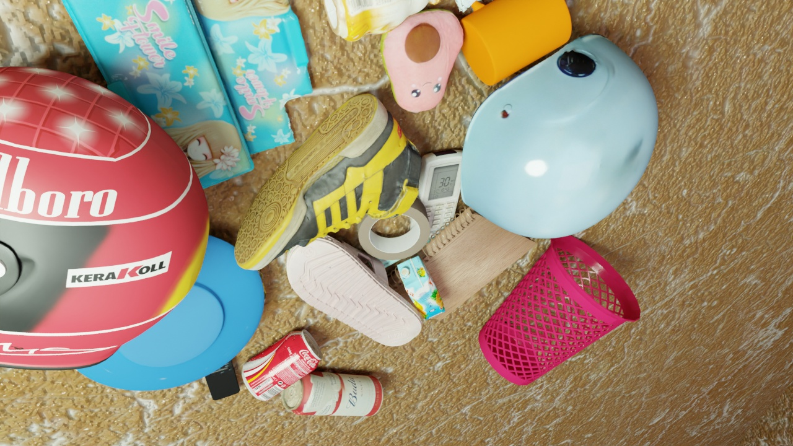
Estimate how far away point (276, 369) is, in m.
0.788
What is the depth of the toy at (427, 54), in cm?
60.9
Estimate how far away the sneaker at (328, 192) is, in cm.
65.3
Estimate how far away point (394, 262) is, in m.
0.807
